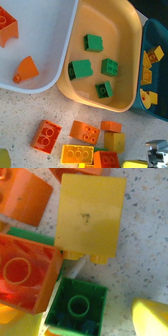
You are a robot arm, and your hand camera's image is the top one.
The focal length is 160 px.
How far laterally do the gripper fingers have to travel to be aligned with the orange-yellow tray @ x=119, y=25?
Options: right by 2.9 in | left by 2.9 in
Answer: right by 2.9 in
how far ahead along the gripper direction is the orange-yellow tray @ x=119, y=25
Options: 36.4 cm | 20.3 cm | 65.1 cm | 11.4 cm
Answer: 36.4 cm
